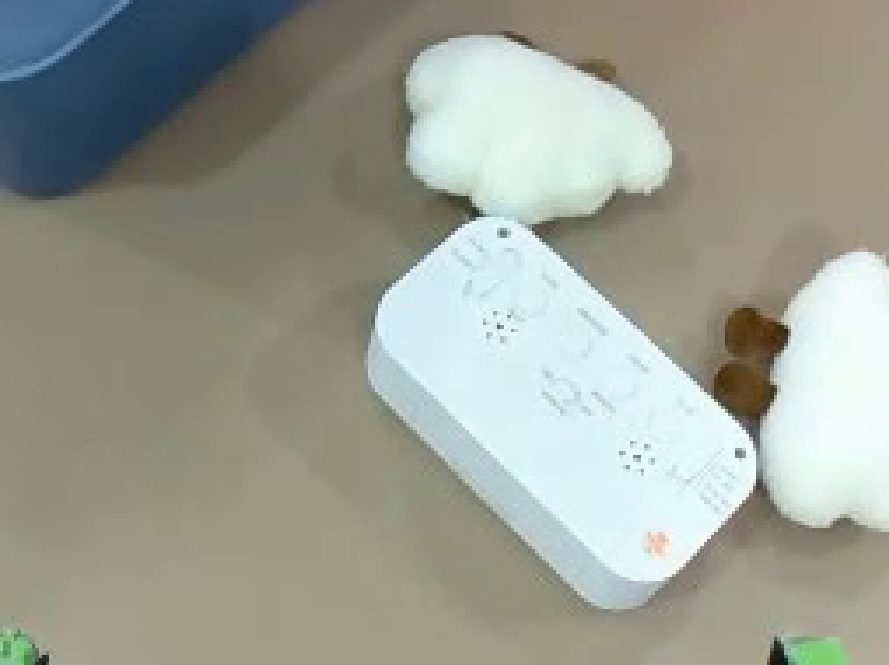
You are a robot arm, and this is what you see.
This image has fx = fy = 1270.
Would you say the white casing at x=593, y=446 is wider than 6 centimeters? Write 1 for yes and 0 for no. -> 1
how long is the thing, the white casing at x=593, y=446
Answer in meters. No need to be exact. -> Roughly 0.13 meters.
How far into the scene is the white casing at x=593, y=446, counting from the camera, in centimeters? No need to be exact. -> It's about 41 centimeters away.
